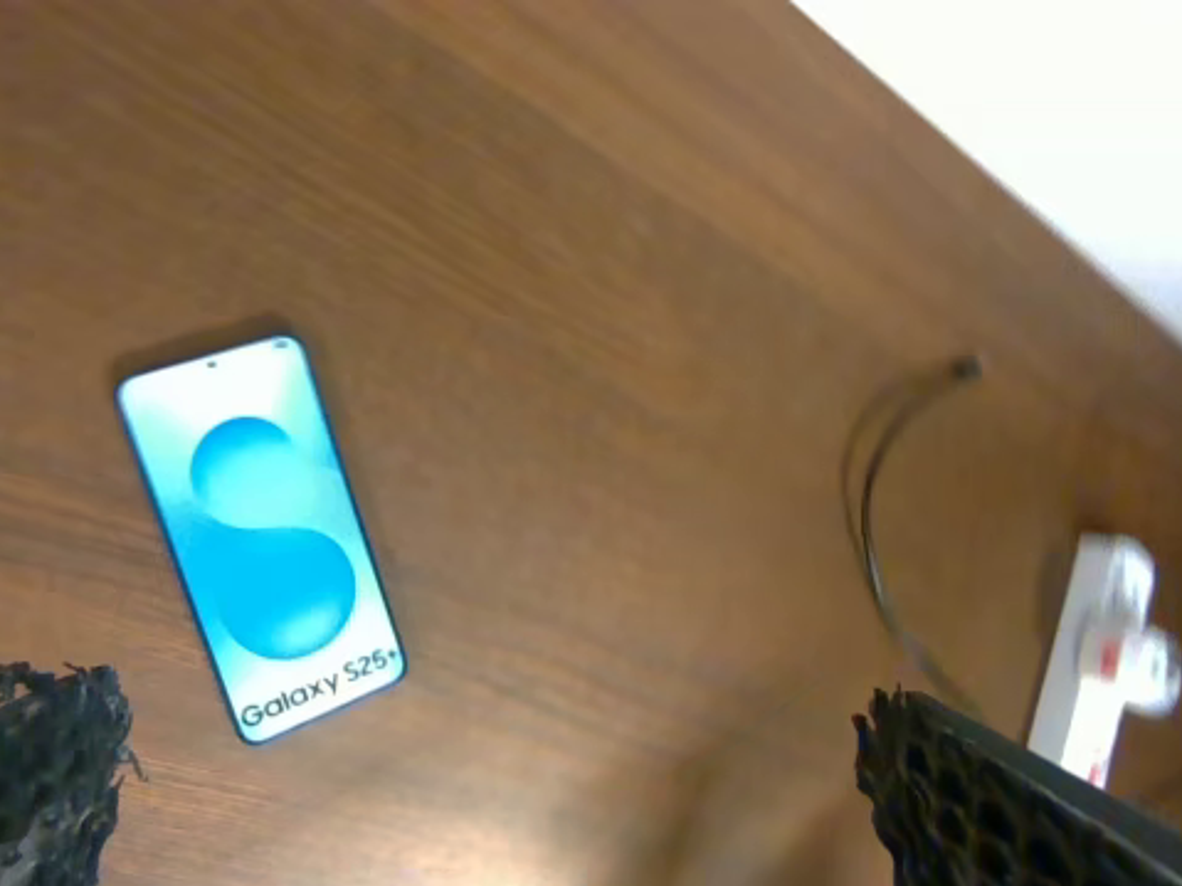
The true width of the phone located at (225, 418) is 7 centimeters.
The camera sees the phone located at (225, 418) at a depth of 32 centimeters.
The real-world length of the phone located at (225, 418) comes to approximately 16 centimeters.
